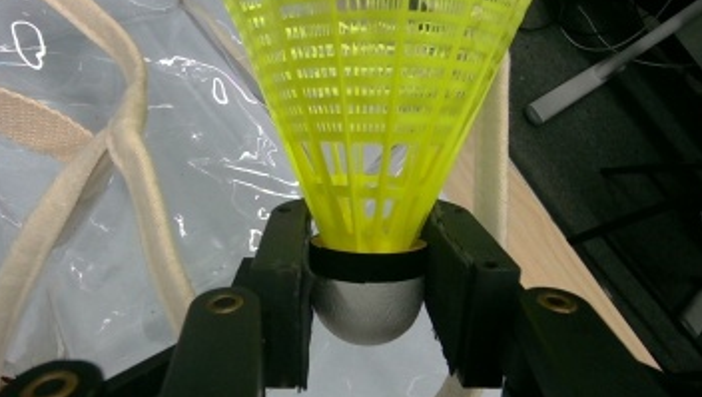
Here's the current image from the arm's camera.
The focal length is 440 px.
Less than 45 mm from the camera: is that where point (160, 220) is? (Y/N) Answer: N.
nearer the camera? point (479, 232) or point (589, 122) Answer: Point (479, 232).
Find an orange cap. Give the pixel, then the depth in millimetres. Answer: Not in frame.
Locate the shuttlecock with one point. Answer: (377, 98)
